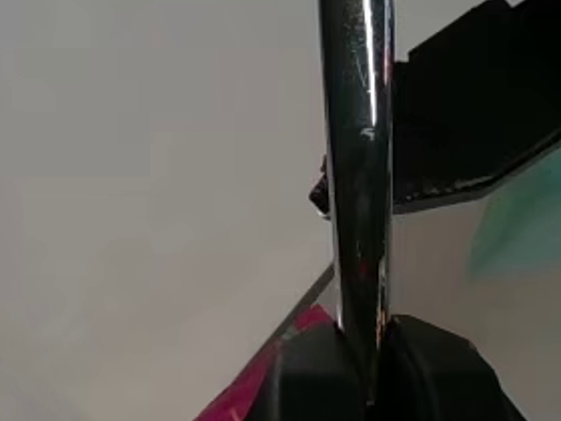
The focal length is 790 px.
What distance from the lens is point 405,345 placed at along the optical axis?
0.273 ft

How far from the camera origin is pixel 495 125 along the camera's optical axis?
0.465 ft

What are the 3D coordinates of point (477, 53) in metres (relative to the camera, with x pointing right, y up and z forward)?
(0.036, 0.028, 0.147)

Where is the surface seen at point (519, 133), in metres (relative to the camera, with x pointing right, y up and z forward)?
(0.042, 0.013, 0.141)

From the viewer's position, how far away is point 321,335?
90mm

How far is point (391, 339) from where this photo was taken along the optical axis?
8.7cm

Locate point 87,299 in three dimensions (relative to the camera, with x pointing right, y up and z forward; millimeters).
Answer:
(-180, -84, 734)

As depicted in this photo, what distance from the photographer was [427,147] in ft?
0.460

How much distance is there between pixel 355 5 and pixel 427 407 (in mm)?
38

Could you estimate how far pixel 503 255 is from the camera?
22.26 inches

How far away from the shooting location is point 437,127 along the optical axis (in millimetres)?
142

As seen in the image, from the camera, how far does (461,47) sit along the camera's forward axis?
0.148 m

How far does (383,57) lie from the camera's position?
0.256 feet
